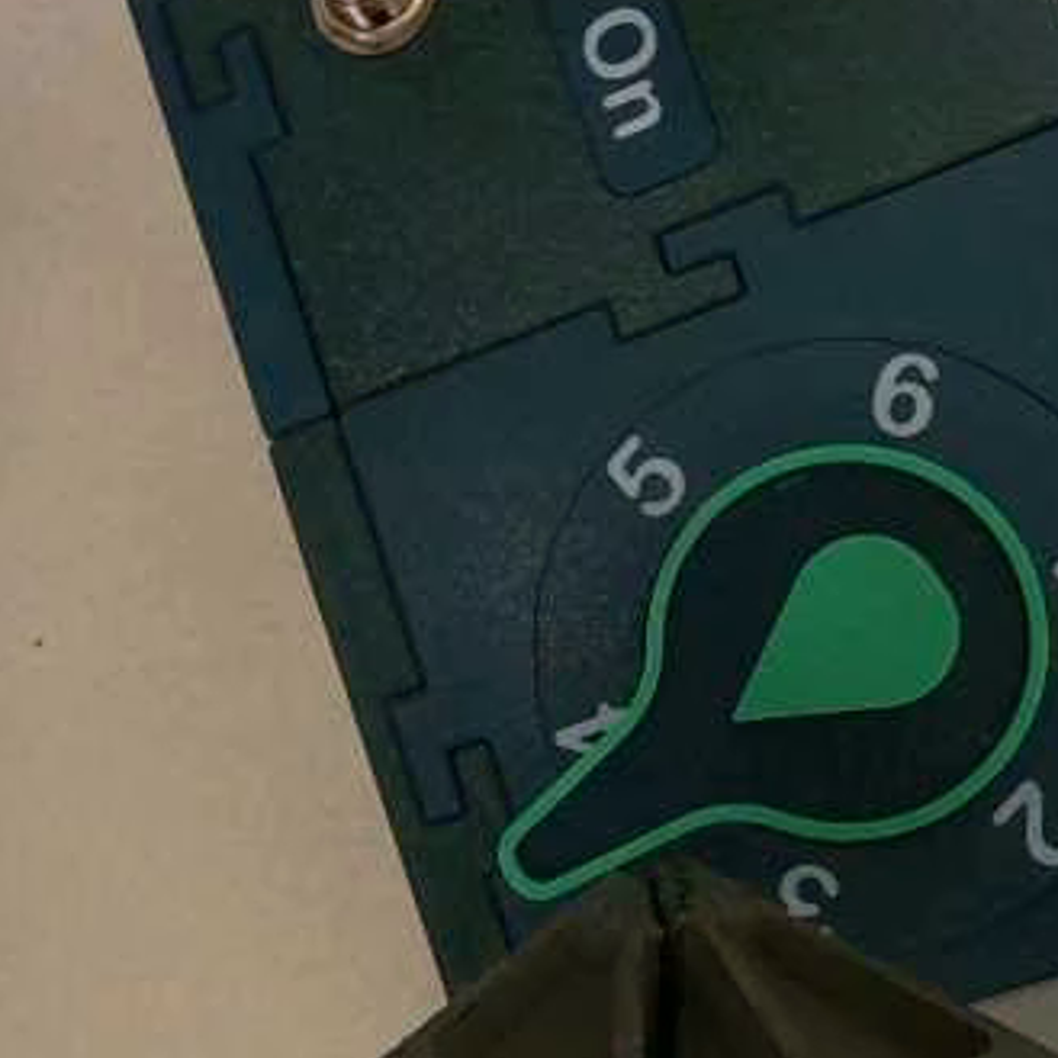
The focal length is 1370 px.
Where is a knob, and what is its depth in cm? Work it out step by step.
Location: (844, 673)
Edge pixels: (647, 631), (956, 809)
Span in pixels = √((956 - 647)² + (809 - 631)²) = 357 px
Real span ≈ 3.7 cm
Distance from the camera = focal length × real span / span in pixels = 1370 × 3.7 / 357 = 14.2 cm
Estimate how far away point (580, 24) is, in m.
0.17
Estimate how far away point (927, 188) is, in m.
0.16
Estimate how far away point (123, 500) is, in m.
0.28
